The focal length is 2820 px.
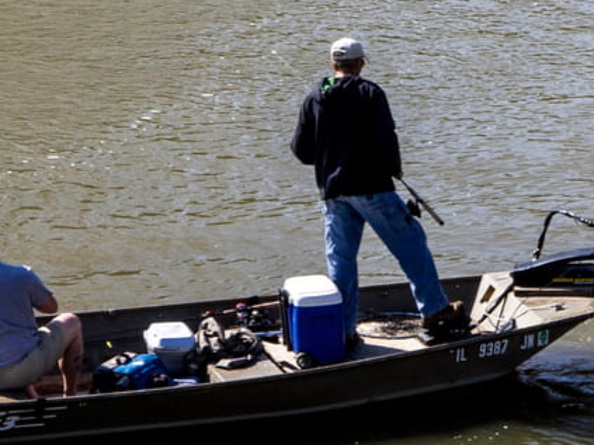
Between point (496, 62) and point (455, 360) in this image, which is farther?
point (496, 62)

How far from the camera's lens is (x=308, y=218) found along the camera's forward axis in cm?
2327

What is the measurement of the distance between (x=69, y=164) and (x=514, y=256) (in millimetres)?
5412

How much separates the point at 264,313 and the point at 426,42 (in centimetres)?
1374

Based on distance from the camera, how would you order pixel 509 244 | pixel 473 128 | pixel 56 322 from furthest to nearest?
1. pixel 473 128
2. pixel 509 244
3. pixel 56 322

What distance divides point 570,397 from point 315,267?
4.66m

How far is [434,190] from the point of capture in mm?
24176

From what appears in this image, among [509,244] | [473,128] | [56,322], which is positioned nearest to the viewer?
[56,322]

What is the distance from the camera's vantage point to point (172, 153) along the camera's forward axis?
25740mm

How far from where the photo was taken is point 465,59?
29.8 m

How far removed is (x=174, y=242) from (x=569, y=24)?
10149 millimetres

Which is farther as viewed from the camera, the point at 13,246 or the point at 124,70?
the point at 124,70

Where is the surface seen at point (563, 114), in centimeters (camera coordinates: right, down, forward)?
(256, -104, 2712)

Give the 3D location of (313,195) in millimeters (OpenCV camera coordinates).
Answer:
(145, -229, 24263)

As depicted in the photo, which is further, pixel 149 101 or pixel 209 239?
pixel 149 101

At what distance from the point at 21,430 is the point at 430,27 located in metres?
17.1

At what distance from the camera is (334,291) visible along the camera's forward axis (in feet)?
51.8

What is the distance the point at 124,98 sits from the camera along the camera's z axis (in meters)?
28.0

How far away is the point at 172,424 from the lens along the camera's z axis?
1549 cm

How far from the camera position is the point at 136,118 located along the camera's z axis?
89.2 ft

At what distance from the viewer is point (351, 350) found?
16.4 m

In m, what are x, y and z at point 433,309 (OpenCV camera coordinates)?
(0.79, 0.50, 16.33)

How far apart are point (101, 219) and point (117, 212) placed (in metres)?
0.27
